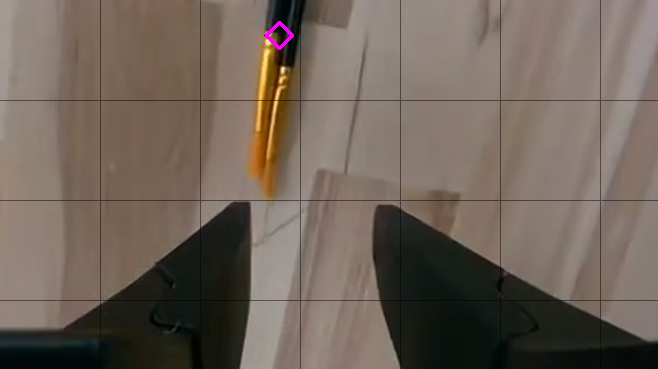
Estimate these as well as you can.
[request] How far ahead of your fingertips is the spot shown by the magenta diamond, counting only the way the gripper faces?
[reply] Roughly 4.2cm ahead of the tips.
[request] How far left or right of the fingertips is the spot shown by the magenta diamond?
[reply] 0.7cm to the left, roughly.
